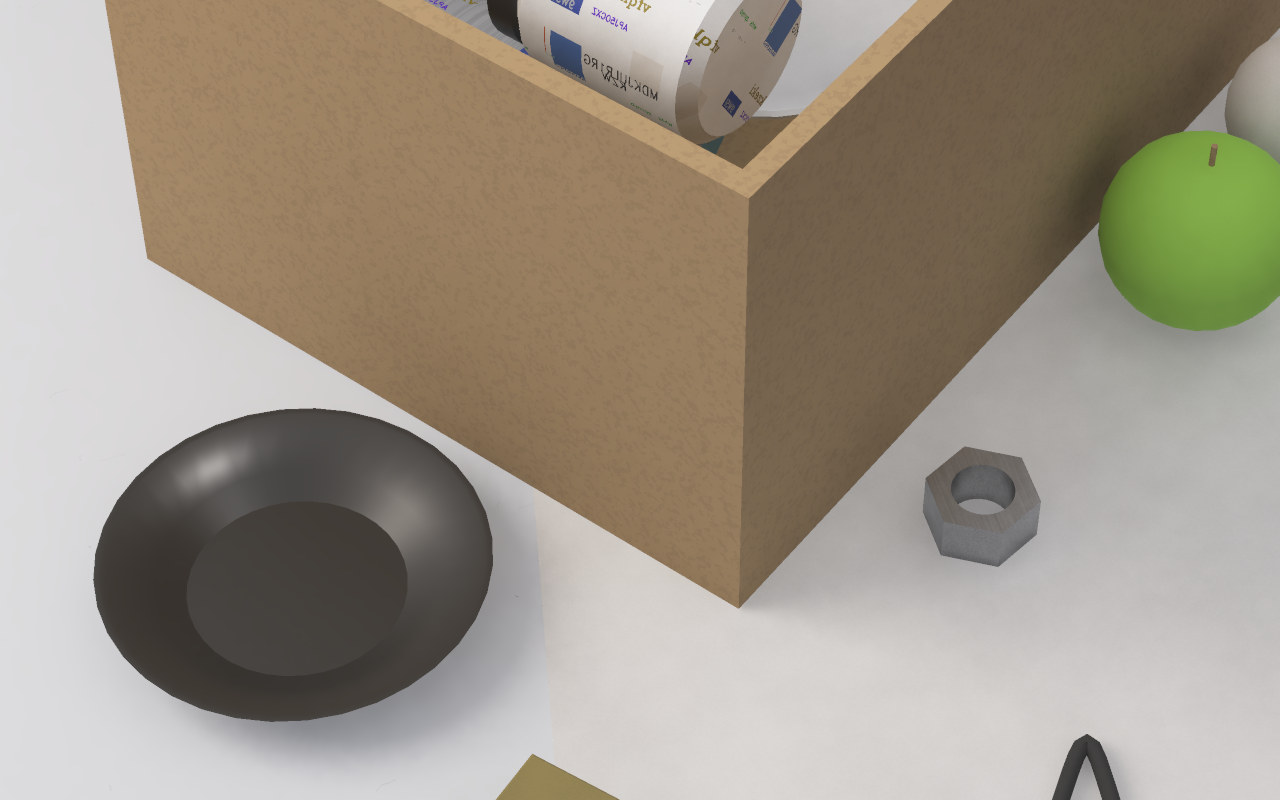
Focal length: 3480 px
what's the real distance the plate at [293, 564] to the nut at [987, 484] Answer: 0.27m
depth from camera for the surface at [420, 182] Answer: 1.26m
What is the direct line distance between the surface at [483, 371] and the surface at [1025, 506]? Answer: 0.21m
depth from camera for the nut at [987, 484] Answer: 1.33m
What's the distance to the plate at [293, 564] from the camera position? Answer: 1.32m
